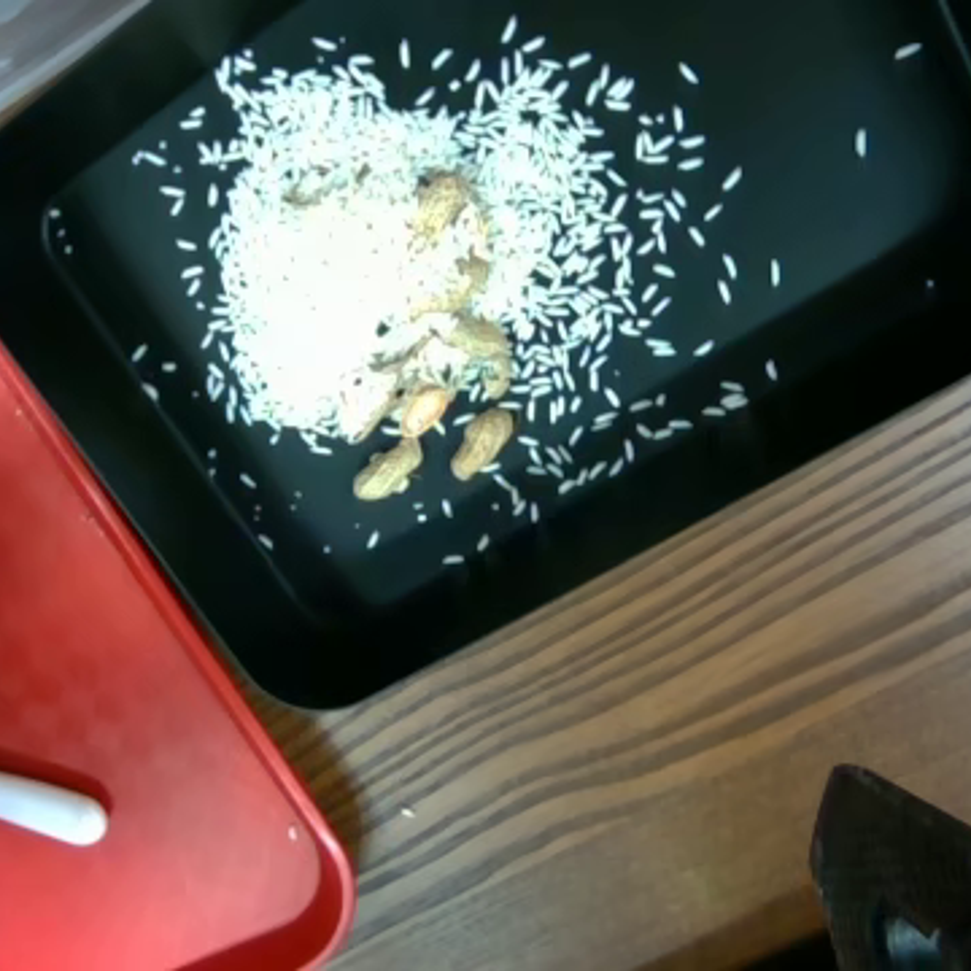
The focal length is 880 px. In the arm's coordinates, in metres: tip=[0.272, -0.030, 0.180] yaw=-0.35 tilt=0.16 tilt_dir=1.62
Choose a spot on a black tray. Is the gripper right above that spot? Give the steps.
Black tray: pixel (956, 241)
Going straight down, the gripper lands at: (434, 429)
Offset right in the picture ≈ 0.147 m
Offset up in the picture ≈ 0.058 m
Picture right, in the arm's axes = (cos(yaw), sin(yaw)) = (cos(-0.35), sin(-0.35)) = (0.939, -0.343)
Picture up, in the arm's axes = (-sin(yaw), cos(yaw)) = (0.343, 0.939)
Move = offset right × picture right + offset up × picture up = 0.147 × (0.939, -0.343) + 0.058 × (0.343, 0.939) = (0.158, 0.004) m
New position = tip + move = (0.272, -0.030) + (0.158, 0.004) = (0.430, -0.026) m
Length of the move = √(0.158² + 0.004²) = 0.158 m
Lined up (within 0.02 m)? 0.158 ≥ 0.02, so no
